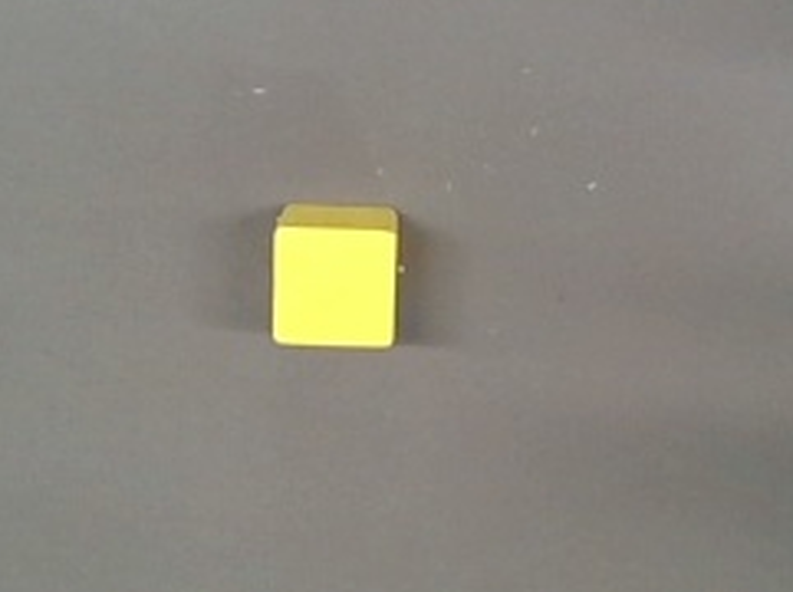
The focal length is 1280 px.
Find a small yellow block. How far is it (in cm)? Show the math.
Position in the image: (337, 251)
Endpoints: (274, 276), (396, 276)
Apparent size = 396 − 274 = 122 px
Real size ≈ 5.0 cm
Distance from the camera = focal length × real size ÷ apparent size = 1280 × 5.0 ÷ 122 = 52.5 cm
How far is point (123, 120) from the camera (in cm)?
55.8
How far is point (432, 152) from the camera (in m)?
0.560
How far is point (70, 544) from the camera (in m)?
0.593
